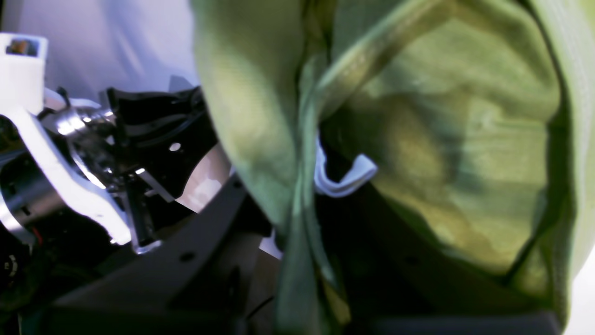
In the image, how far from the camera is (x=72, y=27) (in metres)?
0.282

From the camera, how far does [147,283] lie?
0.162ft

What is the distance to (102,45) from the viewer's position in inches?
10.51

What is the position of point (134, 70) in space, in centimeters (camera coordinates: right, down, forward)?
(-16.5, -9.8, 25.5)

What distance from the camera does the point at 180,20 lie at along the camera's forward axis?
0.683 feet

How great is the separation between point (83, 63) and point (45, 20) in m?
0.083

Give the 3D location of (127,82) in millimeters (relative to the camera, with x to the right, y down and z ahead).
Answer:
(-180, -90, 266)

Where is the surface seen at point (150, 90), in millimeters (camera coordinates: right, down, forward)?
(-148, -77, 253)

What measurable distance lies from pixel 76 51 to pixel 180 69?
0.175m

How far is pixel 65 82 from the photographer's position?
325 millimetres

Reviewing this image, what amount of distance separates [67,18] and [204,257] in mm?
379

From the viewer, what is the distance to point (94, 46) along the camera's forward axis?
0.274 meters

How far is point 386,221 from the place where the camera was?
69 mm

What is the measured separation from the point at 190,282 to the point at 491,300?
5.7 centimetres

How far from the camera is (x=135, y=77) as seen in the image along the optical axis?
0.258 m

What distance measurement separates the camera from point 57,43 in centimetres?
30.6

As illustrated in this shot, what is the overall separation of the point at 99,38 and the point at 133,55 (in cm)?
5.7

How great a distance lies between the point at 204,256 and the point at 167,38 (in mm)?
231
